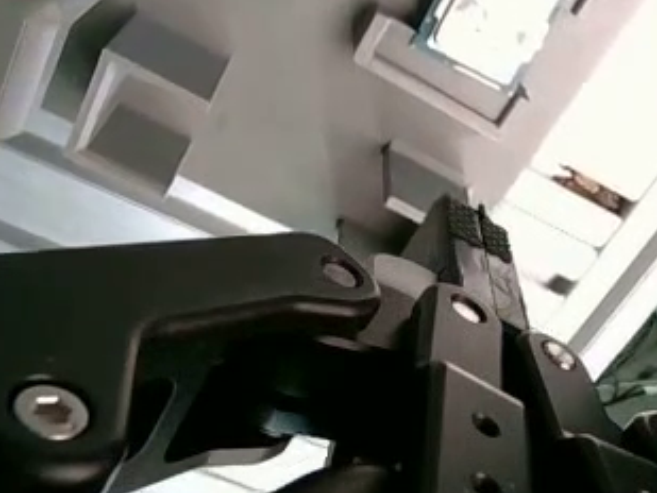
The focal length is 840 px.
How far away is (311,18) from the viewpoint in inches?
11.08

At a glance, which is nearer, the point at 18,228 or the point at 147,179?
the point at 147,179

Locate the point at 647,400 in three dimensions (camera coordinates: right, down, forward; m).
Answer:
(0.549, 0.265, 1.389)

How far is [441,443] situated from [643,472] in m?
0.029

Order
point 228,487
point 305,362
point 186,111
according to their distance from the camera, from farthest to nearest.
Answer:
point 228,487
point 186,111
point 305,362

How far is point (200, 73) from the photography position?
27.0cm

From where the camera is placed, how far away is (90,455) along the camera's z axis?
0.071 meters

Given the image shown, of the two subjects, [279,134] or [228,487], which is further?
[228,487]

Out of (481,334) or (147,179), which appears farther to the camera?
(147,179)

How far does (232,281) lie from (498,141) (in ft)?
0.688

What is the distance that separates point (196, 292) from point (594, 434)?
5.7 cm

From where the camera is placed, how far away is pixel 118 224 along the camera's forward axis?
1.081 ft

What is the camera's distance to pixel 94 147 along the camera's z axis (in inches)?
10.58

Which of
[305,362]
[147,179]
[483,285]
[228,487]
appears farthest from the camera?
[228,487]

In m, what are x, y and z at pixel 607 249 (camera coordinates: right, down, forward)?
(0.110, 0.001, 0.325)

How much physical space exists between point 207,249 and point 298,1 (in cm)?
18.8

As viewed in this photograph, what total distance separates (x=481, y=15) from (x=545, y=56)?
0.100ft

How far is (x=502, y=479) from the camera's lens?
0.085m

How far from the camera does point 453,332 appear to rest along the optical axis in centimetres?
11.5

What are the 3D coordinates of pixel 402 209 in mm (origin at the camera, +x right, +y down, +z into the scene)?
(24, -12, 269)

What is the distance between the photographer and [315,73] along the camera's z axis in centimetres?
29.0

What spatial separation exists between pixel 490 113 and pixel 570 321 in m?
0.106

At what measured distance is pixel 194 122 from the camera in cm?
30.0
